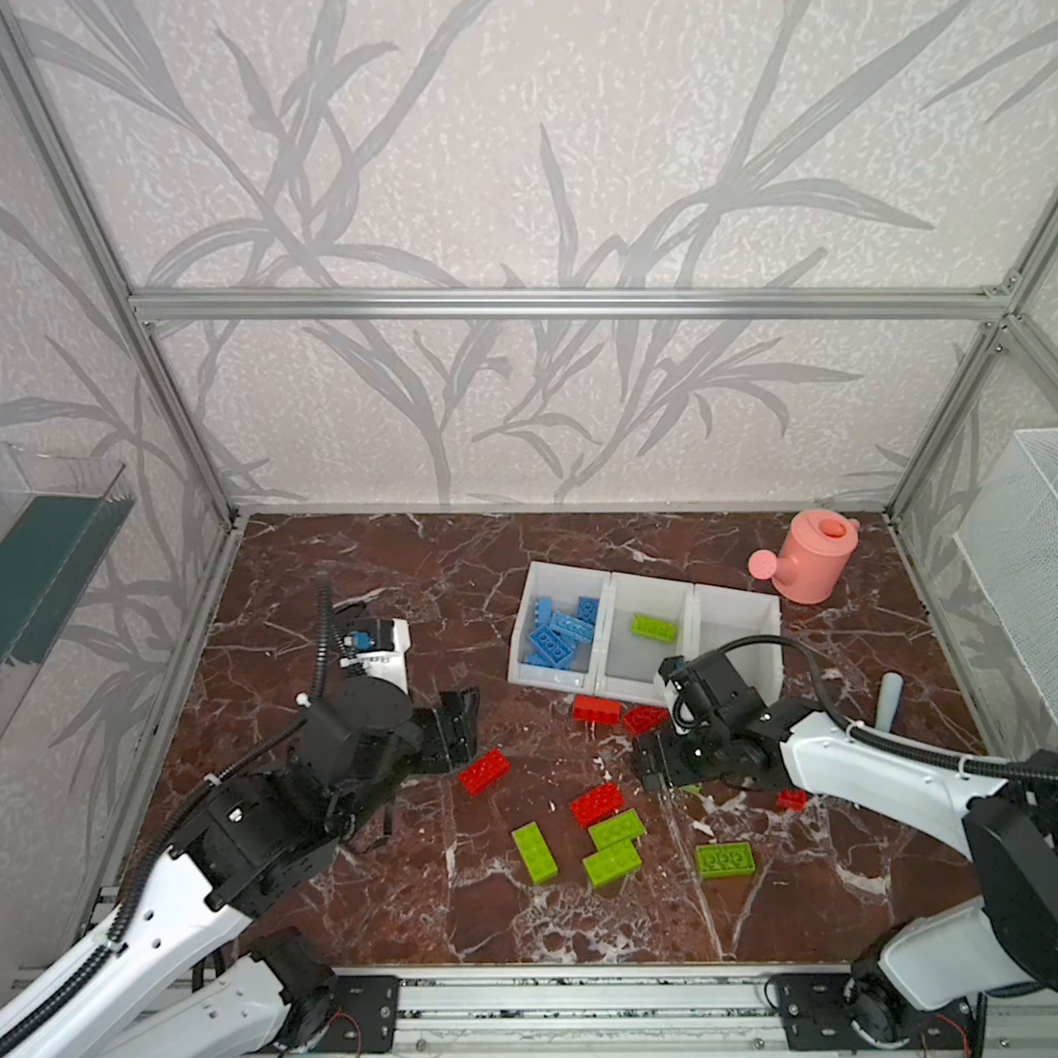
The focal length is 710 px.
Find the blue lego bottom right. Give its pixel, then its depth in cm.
(553, 646), 99.5 cm
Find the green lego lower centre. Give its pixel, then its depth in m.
(615, 860), 0.839 m
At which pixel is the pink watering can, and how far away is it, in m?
(810, 567), 1.046 m
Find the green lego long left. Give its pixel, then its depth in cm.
(530, 842), 85.7 cm
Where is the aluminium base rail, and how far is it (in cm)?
(449, 1020), 76.2 cm
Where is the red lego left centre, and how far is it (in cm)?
(479, 776), 90.5 cm
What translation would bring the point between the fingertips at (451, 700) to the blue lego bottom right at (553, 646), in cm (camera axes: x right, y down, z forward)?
11.2, -2.6, 27.8
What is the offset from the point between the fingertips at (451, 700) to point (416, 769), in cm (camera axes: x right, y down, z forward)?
-1.7, 4.0, -10.7
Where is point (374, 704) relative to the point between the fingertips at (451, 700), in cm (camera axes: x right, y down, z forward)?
-3.3, -3.3, -20.1
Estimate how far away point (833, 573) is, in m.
1.065
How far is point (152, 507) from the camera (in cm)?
106.1
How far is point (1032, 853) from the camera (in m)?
0.442
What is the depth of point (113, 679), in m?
0.962
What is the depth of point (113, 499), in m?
0.757
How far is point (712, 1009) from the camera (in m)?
0.764
